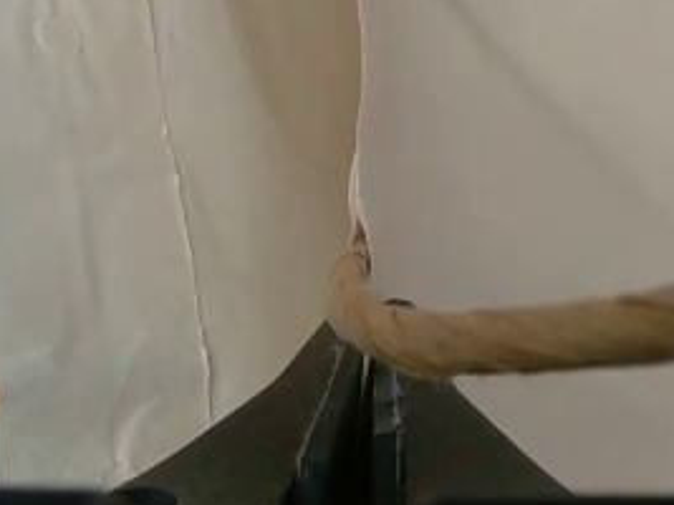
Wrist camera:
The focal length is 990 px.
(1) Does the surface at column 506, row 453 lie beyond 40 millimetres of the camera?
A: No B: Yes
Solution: B
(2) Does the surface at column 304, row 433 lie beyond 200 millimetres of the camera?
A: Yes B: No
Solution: B
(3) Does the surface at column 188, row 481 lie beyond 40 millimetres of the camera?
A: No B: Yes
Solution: B
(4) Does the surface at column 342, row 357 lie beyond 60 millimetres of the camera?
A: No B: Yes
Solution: B
